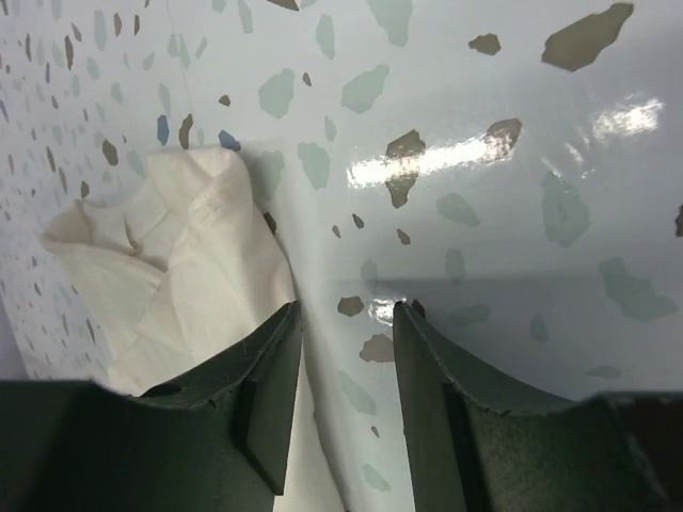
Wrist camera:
nearer to lens (the spot at (503, 212) / the spot at (69, 322))	the spot at (503, 212)
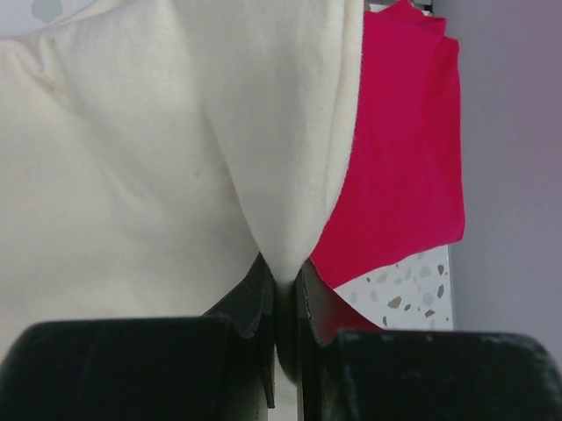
nearer to lens (the spot at (133, 221) / the spot at (406, 295))	the spot at (133, 221)
